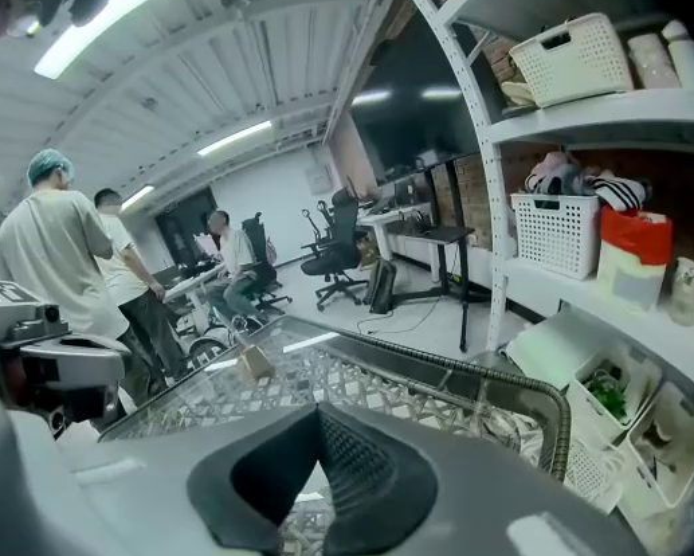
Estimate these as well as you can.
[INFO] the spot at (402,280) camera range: 7.4 feet
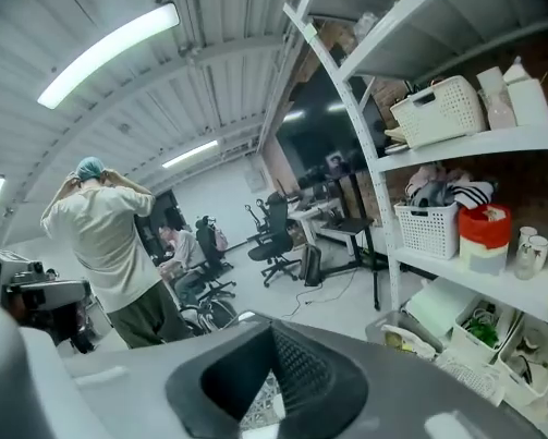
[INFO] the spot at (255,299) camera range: 6.2 feet
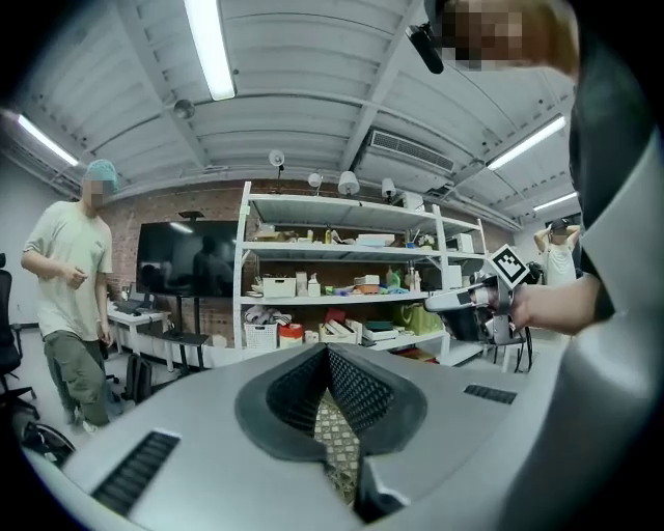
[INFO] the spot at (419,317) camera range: 4.4 feet
